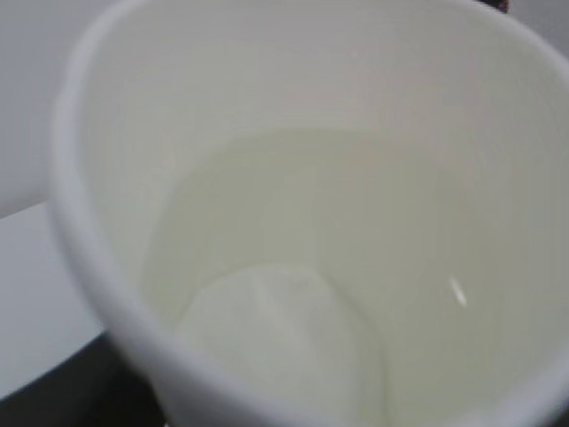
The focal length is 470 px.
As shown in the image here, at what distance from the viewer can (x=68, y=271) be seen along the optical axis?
336 millimetres

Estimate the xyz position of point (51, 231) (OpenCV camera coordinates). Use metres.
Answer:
(-0.183, 0.014, 0.372)

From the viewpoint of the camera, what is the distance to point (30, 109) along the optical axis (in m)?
0.38

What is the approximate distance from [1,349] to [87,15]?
0.25 m

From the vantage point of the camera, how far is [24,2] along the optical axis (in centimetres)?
33.2

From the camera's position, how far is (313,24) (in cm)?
11.2

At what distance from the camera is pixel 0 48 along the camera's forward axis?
1.108 feet

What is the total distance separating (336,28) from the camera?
0.369ft

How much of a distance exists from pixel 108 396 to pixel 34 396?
0.036ft

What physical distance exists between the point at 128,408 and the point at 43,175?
386mm

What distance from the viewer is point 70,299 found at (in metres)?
0.31

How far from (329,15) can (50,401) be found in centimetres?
9.6

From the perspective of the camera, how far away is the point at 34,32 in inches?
13.69

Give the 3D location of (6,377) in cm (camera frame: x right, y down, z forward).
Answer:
(-15.6, 9.2, 26.9)

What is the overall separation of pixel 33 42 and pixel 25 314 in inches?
7.84

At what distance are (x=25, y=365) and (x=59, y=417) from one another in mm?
245

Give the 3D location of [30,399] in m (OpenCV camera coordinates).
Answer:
(-0.039, 0.028, 0.073)

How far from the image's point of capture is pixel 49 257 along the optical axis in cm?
34.7
